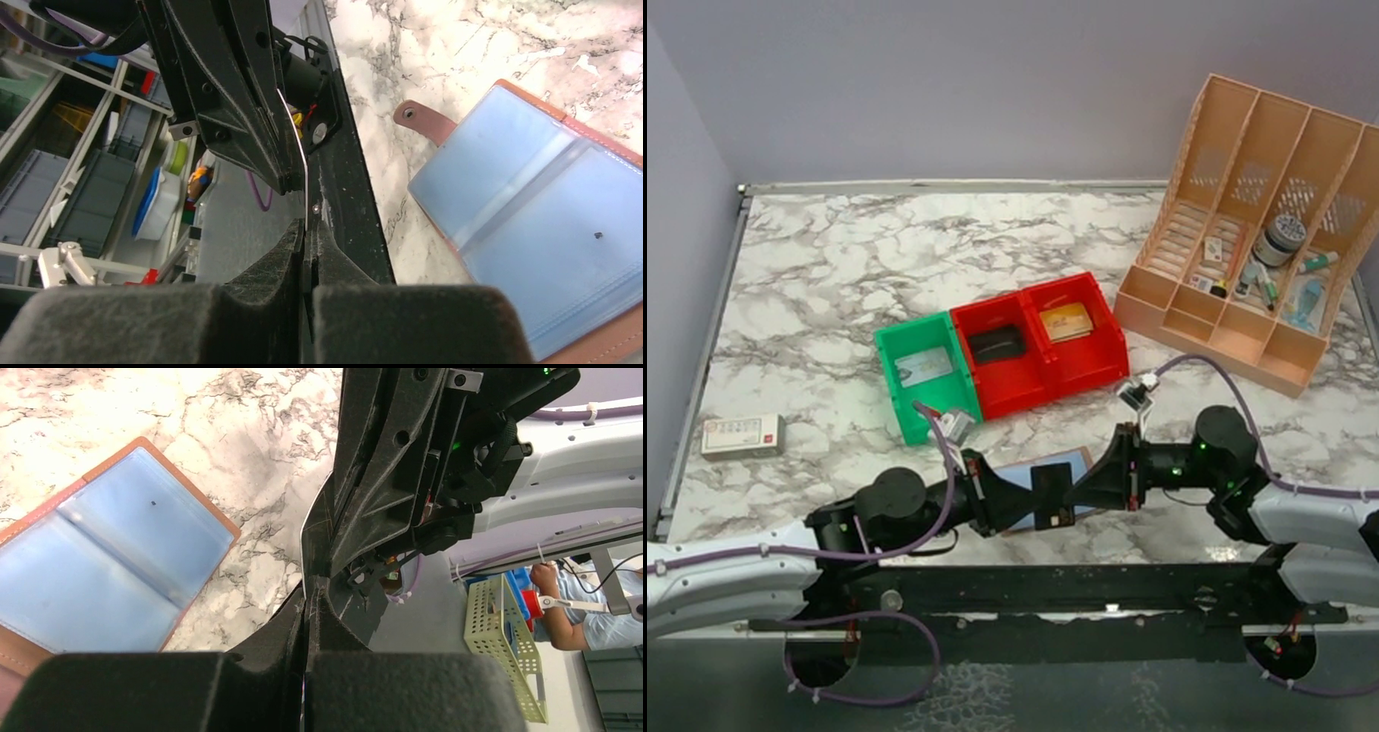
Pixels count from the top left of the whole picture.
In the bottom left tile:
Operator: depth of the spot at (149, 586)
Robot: 0.213m
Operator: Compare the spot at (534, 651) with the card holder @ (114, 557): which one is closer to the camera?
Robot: the card holder @ (114, 557)
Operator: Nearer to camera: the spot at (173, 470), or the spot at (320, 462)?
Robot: the spot at (173, 470)
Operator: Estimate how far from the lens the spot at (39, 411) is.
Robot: 0.195m
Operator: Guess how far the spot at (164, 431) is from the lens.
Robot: 0.260m
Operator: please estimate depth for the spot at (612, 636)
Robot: 1.248m
